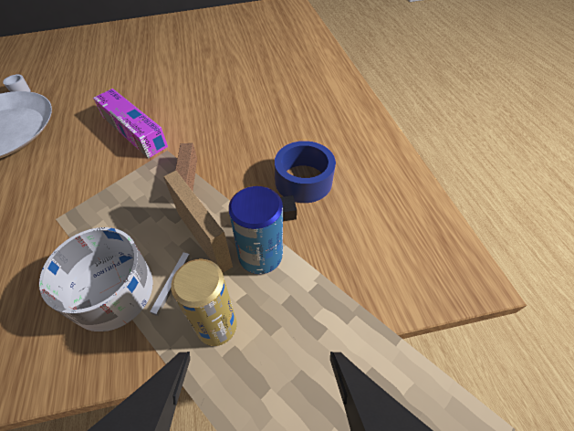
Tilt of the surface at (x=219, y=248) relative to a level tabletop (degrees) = 90°
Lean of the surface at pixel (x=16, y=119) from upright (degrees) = 90°
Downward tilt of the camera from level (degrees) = 53°
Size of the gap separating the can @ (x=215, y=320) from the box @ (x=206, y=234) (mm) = 48 mm
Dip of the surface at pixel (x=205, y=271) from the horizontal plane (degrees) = 0°
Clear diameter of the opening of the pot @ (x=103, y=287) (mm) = 112 mm
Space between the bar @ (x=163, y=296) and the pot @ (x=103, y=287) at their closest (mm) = 14 mm
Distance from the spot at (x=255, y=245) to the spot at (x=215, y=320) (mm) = 103 mm
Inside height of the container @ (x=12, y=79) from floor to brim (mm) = 32 mm
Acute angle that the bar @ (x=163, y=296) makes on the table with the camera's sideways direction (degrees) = 73°
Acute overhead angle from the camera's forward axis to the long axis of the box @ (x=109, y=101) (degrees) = 47°
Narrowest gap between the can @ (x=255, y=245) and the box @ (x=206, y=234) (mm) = 11 mm
